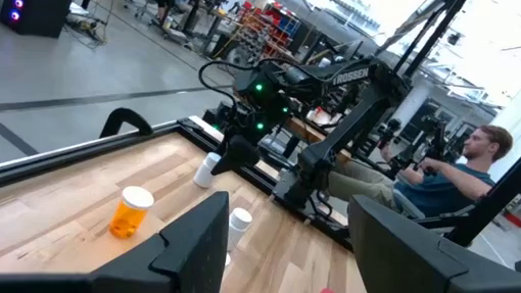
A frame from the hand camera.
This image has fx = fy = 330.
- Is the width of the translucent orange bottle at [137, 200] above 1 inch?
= yes
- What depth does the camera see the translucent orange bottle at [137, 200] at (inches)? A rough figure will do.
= 18
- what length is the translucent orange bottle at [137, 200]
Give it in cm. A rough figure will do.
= 8
